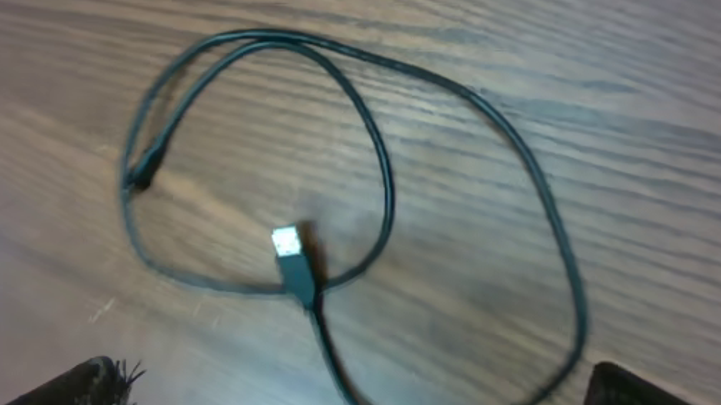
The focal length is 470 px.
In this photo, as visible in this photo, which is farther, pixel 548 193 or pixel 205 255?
pixel 205 255

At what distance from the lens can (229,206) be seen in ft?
0.812

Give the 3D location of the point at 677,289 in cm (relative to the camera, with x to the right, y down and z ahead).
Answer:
(14.7, 4.1, 21.2)

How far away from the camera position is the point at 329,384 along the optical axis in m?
0.242

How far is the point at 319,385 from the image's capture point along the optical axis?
24.3 cm

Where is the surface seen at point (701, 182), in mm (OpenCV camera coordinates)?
(155, -9, 209)

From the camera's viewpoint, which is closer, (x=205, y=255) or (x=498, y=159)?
(x=498, y=159)

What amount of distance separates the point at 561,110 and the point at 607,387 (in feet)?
0.528

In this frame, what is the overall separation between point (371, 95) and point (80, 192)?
0.568 feet

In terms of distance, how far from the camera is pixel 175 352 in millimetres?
256

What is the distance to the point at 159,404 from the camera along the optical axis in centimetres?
25.9

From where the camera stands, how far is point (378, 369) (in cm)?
23.7

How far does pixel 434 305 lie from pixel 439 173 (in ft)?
0.216

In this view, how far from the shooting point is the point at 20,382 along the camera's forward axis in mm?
274

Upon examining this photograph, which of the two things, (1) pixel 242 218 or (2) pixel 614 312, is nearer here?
(2) pixel 614 312

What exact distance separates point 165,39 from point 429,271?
186 mm

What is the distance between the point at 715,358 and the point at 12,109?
1.283 ft

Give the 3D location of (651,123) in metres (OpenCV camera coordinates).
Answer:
(0.134, -0.036, 0.212)

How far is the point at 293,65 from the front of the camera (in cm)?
23.9

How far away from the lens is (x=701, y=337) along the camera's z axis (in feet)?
0.693

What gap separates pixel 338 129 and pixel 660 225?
15.9 cm
